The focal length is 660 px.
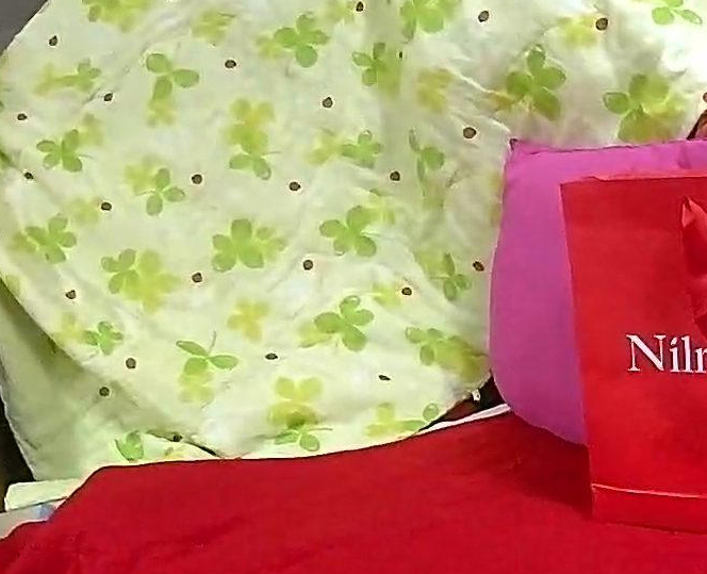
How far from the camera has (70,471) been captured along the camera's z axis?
1126mm

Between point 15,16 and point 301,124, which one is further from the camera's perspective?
point 15,16

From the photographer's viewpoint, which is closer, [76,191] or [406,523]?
[406,523]

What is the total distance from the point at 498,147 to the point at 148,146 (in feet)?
2.03

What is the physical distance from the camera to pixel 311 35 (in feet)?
3.76

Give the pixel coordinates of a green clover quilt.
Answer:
(286, 131)

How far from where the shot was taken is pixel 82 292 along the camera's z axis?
3.567ft

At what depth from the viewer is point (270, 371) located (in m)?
1.07

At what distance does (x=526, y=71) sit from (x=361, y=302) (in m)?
0.49

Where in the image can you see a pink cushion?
(537,291)

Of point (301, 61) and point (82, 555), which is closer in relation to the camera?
point (82, 555)

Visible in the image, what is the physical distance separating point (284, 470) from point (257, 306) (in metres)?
0.35

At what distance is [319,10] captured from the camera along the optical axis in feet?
3.75

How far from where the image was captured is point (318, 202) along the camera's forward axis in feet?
3.83

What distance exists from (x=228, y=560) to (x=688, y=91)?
0.77 metres

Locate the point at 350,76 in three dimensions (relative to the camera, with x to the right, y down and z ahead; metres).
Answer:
(-0.013, -0.386, 1.154)

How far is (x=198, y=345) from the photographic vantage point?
1.09m

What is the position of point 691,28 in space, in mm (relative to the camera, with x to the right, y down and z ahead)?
(401, -345, 696)

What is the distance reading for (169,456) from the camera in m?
1.04
